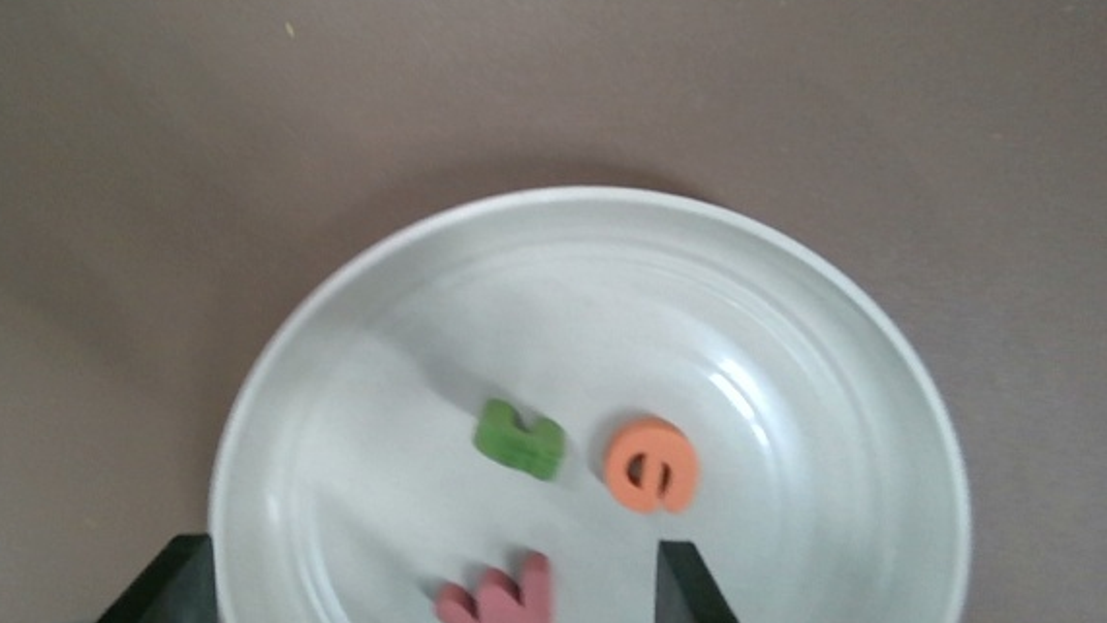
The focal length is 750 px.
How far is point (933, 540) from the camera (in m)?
0.19
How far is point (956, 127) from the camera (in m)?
0.20
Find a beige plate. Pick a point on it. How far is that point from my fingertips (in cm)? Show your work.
Where the fingertips would meet: at (442, 557), depth: about 16.4 cm
Beige plate: at (316, 361), depth: about 19.9 cm
Ahead = object depth - fingertip depth = 19.9 - 16.4 = 3.5 cm
Right of the fingertips: about -3.5 cm
Down from the fingertips: about -3.9 cm
Distance = sqrt(ahead^2 + right^2 + down^2) = sqrt(3.5^2 + (-3.5)^2 + (-3.9)^2) = 6.3 cm
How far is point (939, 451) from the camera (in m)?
0.19
